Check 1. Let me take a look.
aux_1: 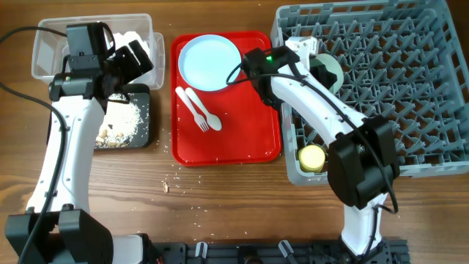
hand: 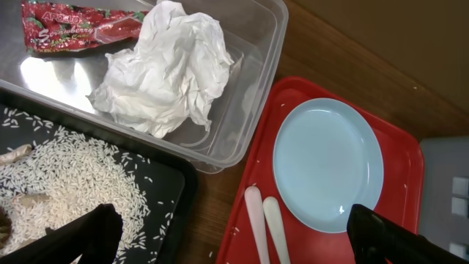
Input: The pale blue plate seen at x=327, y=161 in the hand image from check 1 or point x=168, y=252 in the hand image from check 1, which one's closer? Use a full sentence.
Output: Between point x=168, y=252 in the hand image from check 1 and the pale blue plate seen at x=327, y=161 in the hand image from check 1, the one closer to the camera is point x=168, y=252 in the hand image from check 1.
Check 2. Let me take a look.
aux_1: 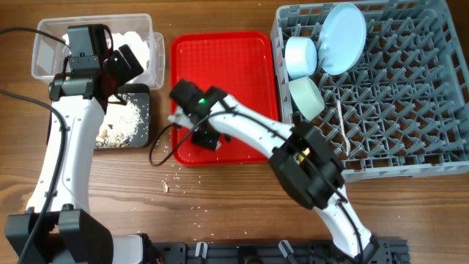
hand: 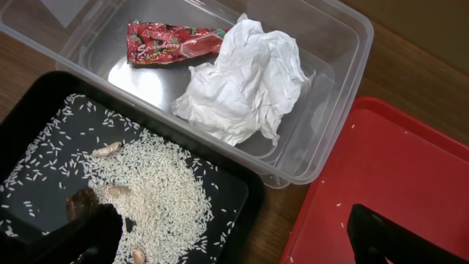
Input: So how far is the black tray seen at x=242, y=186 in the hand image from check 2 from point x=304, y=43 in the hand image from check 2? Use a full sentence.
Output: Between the black tray seen at x=242, y=186 in the hand image from check 2 and point x=304, y=43 in the hand image from check 2, the distance is 20.3 centimetres.
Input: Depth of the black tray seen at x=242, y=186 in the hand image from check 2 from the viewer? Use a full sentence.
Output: The black tray seen at x=242, y=186 in the hand image from check 2 has a depth from the camera of 28.9 centimetres.
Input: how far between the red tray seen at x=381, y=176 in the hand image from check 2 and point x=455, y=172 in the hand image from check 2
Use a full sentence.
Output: The actual distance between the red tray seen at x=381, y=176 in the hand image from check 2 and point x=455, y=172 in the hand image from check 2 is close to 11.7 centimetres.
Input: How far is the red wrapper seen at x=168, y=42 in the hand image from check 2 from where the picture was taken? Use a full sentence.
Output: The scene depth at the red wrapper seen at x=168, y=42 in the hand image from check 2 is 30.3 centimetres.
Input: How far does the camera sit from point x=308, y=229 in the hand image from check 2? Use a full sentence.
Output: The image puts point x=308, y=229 in the hand image from check 2 at a depth of 28.8 centimetres.
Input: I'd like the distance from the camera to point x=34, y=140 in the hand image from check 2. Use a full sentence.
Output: Along the camera's viewing axis, point x=34, y=140 in the hand image from check 2 is 26.8 centimetres out.
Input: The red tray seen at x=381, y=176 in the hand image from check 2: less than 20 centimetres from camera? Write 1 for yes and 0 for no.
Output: 0
